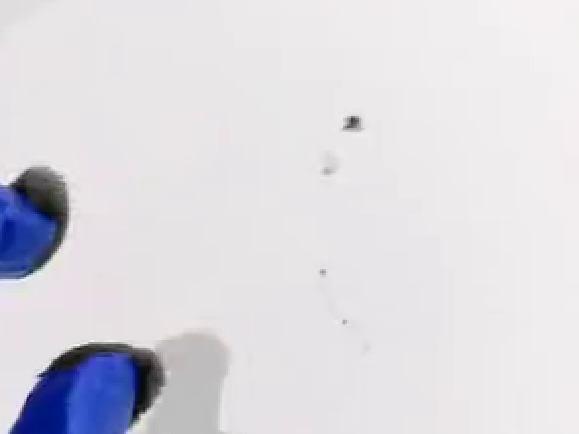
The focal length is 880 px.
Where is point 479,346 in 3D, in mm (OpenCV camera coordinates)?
(27, 19, 129)

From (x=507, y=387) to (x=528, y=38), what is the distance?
5.0cm

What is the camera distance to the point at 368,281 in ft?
0.452

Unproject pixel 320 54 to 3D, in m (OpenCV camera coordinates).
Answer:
(0.005, -0.027, 0.150)

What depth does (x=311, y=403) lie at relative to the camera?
13.8 cm

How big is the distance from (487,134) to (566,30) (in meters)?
0.017

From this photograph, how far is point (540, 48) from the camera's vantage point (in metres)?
0.134

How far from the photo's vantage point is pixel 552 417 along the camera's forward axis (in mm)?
123

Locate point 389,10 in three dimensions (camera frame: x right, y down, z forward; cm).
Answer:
(1.6, -3.2, 14.6)

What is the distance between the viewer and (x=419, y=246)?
0.136m

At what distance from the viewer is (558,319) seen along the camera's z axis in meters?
0.125

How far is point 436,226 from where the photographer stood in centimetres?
13.5

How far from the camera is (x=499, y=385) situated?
0.127 meters

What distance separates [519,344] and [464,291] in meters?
0.011

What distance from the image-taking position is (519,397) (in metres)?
0.125
